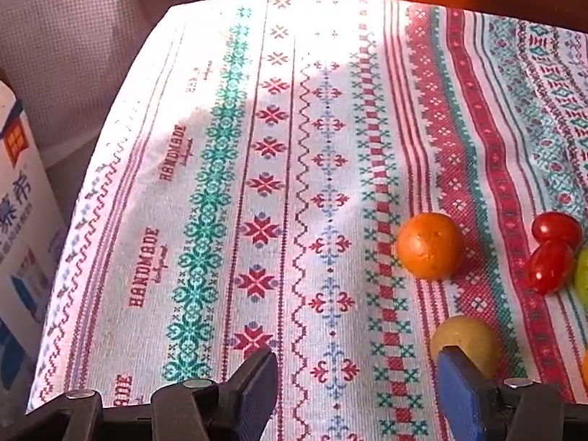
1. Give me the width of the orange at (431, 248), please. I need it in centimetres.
Approx. 2.9 centimetres.
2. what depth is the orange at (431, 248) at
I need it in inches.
Approx. 8.8 inches.
